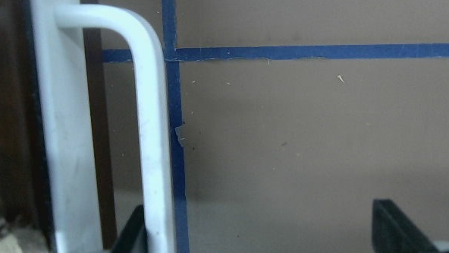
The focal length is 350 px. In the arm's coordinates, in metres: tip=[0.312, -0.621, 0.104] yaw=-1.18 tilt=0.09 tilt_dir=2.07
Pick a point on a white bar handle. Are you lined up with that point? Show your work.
White bar handle: at (153, 124)
Spot straight below the gripper: (266, 144)
Error right in the picture ≈ -0.036 m
Error up in the picture ≈ 0.048 m
Picture right, in the arm's axes = (cos(yaw), sin(yaw)) = (cos(-1.18), sin(-1.18)) = (0.381, -0.925)
Picture up, in the arm's axes = (-sin(yaw), cos(yaw)) = (0.925, 0.381)
Move = error right * picture right + error up * picture up = -0.036 * (0.381, -0.925) + 0.048 * (0.925, 0.381) = (0.031, 0.052) m
Target = tip + move = (0.312, -0.621) + (0.031, 0.052) = (0.343, -0.569) m
Distance to move = sqrt(0.031^2 + 0.052^2) = 0.061 m
Lined up (within 0.02 m)? 0.061 >= 0.02, so no
